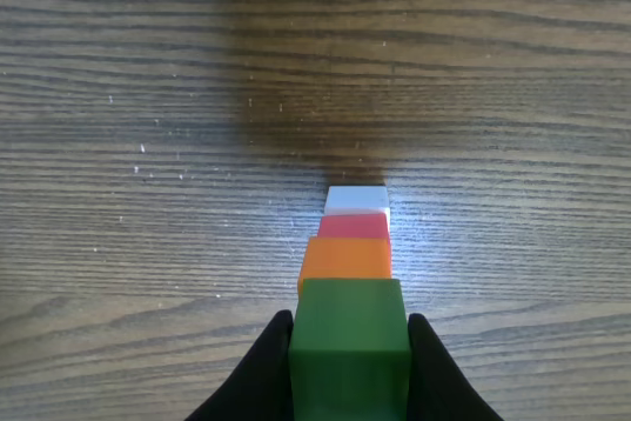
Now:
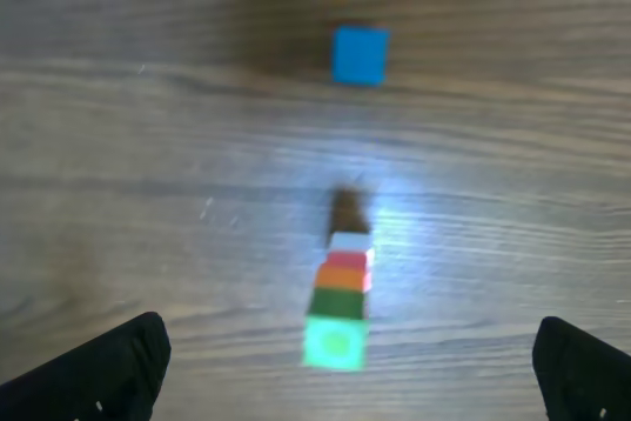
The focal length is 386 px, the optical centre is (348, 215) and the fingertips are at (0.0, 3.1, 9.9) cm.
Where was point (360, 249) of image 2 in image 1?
[372, 207]
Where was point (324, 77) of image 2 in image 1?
out of view
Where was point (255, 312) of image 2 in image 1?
[225, 303]
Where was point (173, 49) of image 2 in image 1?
out of view
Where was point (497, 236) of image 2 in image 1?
[571, 182]
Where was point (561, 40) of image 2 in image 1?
out of view
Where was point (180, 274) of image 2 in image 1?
[118, 255]
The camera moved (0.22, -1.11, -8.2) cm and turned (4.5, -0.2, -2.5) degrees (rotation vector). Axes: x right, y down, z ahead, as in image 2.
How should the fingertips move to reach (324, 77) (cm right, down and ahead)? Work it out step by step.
Same point in image 1: out of view, so can't triangulate
Depth by eye ≈ 22.9 cm
Right of the camera = (x - centre x) * depth / focal length = (324 - 348) * 22.9 / 386 = -1.4 cm
Down from the camera = (y - centre y) * depth / focal length = (77 - 215) * 22.9 / 386 = -8.2 cm
From the fingertips = (right, down, depth) - fingertips = (-1.4, -8.2, 22.9) - (0.0, 3.1, 9.9) = (-1.4, -11.3, 13.0) cm
Between the fingers? no
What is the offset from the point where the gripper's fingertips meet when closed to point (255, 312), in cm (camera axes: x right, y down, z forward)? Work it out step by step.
Same point in image 1: (225, 303)
Lens distortion: small
Corrected for the turn = (225, 303) rotated by (-4.5, 0.2, 2.5) degrees = (219, 330)
Shift in x = 219 - 255 = -36 px
Pixels from centre = 219 - 348 = -129 px
Depth = (focal length * move right - pixels from centre * move ahead) / shift = (386 * 0.22 - (-129) * (-8.2)) / (-36) = (84.92 - 1057.8) / (-36) = -972.88 / (-36) = 27.0 cm
Right of the camera = (x - centre x) * depth / focal length = (255 - 348) * 27.0 / 386 = -6.5 cm
Down from the camera = (y - centre y) * depth / focal length = (312 - 215) * 27.0 / 386 = 6.8 cm
From the fingertips = (right, down, depth) - fingertips = (-6.5, 6.8, 27.0) - (0.0, 3.1, 9.9) = (-6.5, 3.7, 17.1) cm
Between the fingers? no
